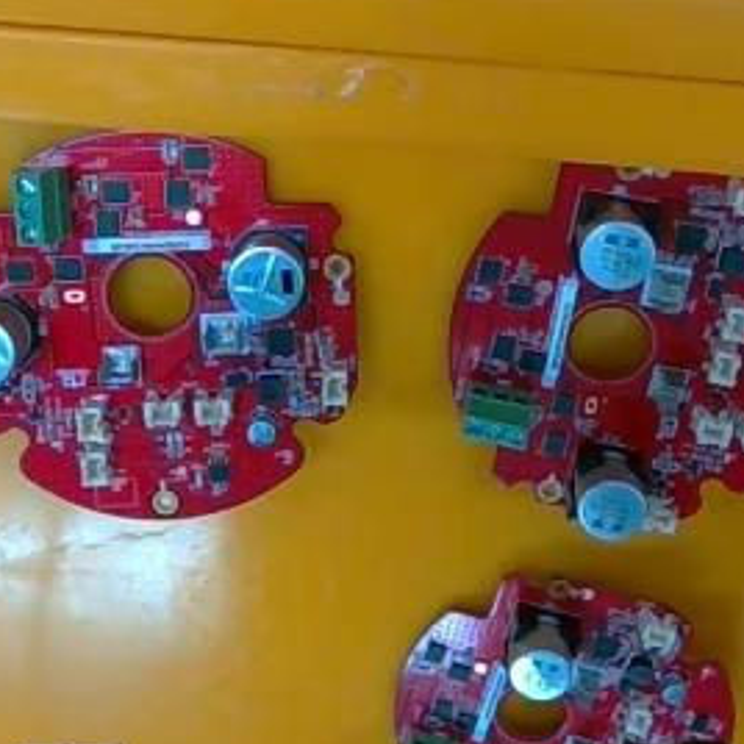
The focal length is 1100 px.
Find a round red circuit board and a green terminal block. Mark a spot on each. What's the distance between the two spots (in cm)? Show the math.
Round red circuit board: pixel (220, 406), depth ≈ 25.0 cm
Green terminal block: pixel (40, 209), depth ≈ 23.1 cm
Offset in the image plane ≈ 5.7 cm
Depth offset = 25.0 - 23.1 = 1.9 cm
Total distance = √(offset in the image plane² + depth offset²) = √(5.7² + 1.9²) = 6.0 cm
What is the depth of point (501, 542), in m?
0.284
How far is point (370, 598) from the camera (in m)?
0.290
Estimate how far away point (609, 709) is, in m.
0.292
